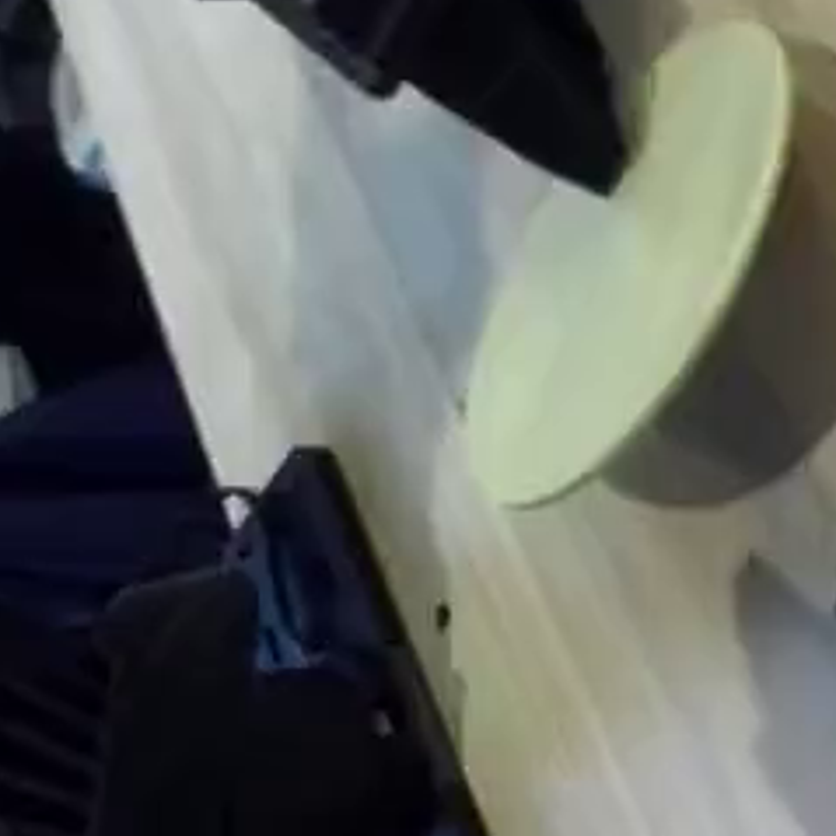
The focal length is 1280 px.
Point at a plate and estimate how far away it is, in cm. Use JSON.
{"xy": [627, 271], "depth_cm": 28.2}
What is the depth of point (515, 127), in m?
0.28
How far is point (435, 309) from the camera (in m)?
0.37
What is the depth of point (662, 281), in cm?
26.0
